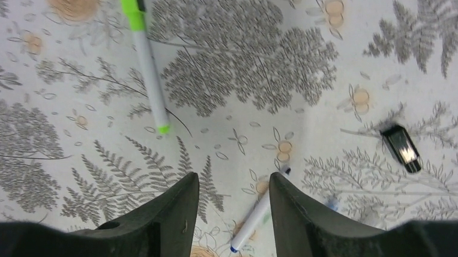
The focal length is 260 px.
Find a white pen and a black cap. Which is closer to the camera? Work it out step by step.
White pen: pixel (256, 215), depth ≈ 21.1 cm
Black cap: pixel (402, 147), depth ≈ 16.9 cm
Comparison: 16.9 < 21.1
Closer: black cap
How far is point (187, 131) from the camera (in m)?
0.199
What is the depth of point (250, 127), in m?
0.191
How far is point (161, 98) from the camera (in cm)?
18.9
